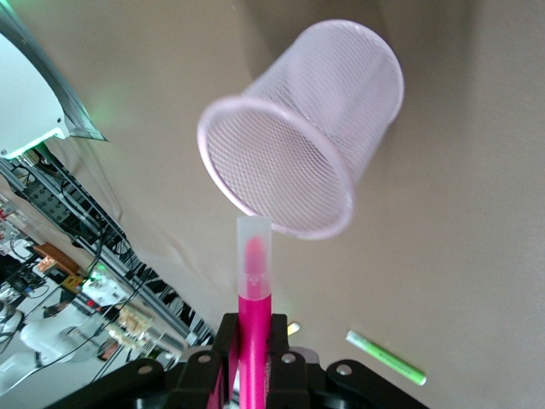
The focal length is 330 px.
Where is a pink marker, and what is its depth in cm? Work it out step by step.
Location: (254, 227)
Edge pixels: (238, 312), (271, 312)
Apparent size = 271 - 238 = 33 px
Physical size ~ 1.5 cm
Depth = focal length * physical size / apparent size = 330 * 1.5 / 33 = 15.0 cm
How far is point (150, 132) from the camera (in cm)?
39.3
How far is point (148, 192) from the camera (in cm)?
53.2
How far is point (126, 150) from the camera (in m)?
0.460
